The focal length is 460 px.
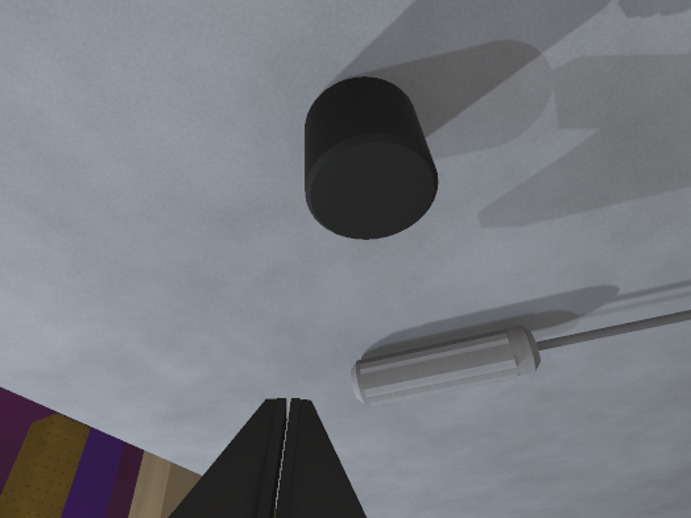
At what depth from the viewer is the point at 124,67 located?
0.105 meters

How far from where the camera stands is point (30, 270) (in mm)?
152

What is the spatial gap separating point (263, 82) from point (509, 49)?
0.197 ft

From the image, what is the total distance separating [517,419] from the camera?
261 mm

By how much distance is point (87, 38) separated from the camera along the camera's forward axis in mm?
100

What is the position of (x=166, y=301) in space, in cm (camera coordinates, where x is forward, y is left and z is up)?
(16.8, 6.6, -1.5)

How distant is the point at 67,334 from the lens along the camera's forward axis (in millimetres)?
178

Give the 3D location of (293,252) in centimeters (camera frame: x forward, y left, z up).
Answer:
(15.4, 1.8, 0.2)

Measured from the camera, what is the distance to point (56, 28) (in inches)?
3.85

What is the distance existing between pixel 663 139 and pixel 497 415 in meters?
0.172

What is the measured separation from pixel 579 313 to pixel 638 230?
0.151 feet

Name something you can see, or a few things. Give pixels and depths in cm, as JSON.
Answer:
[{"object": "cylinder", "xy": [367, 160], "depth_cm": 9.5}, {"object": "screwdriver", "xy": [483, 357], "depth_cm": 18.2}]

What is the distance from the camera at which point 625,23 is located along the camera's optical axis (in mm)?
107

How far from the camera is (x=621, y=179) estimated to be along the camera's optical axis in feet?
0.463
